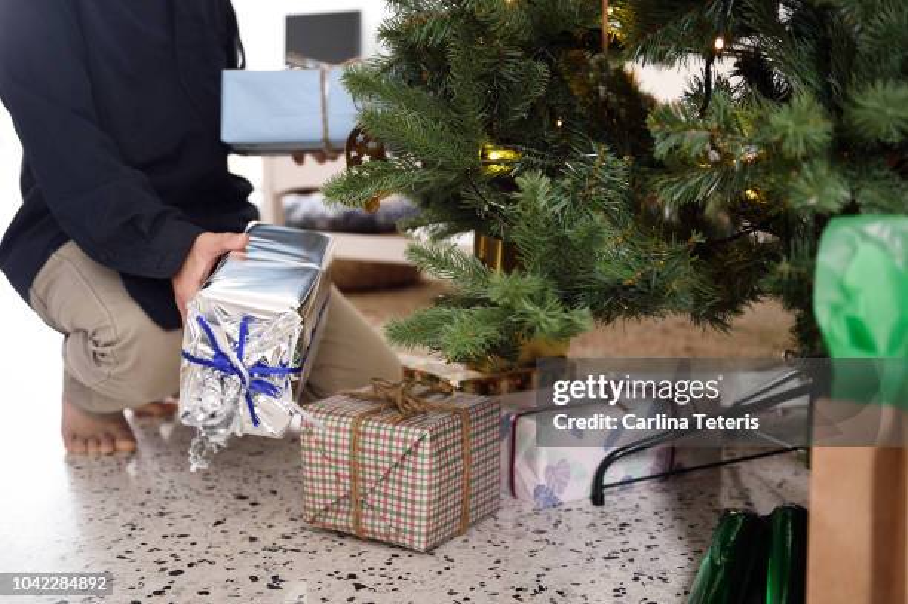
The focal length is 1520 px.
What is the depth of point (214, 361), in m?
1.860
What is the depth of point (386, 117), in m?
1.709
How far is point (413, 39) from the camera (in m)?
1.796
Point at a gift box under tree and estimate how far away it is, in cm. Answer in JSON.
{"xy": [401, 463], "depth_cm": 184.6}
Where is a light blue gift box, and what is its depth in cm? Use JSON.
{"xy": [285, 110], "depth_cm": 215.3}
